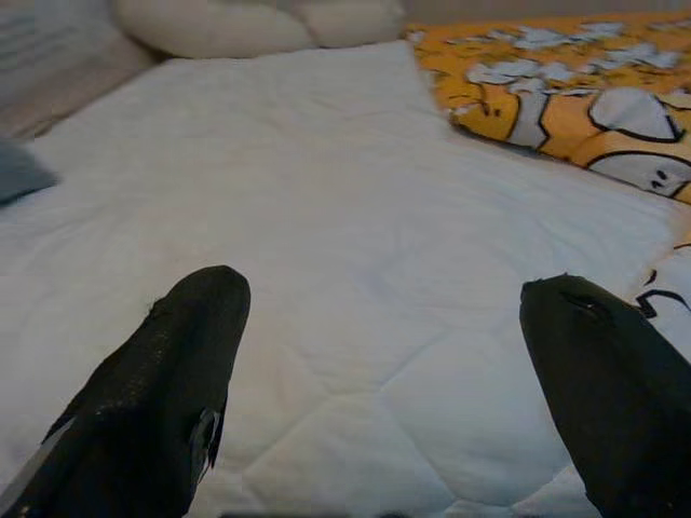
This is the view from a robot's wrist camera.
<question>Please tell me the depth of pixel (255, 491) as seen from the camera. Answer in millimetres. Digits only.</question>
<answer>308</answer>
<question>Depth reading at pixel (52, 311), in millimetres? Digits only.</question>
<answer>414</answer>
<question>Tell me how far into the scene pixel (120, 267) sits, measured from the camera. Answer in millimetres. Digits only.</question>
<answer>462</answer>
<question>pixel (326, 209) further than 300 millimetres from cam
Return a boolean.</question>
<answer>true</answer>
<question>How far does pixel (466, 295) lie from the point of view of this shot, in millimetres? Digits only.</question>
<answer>400</answer>
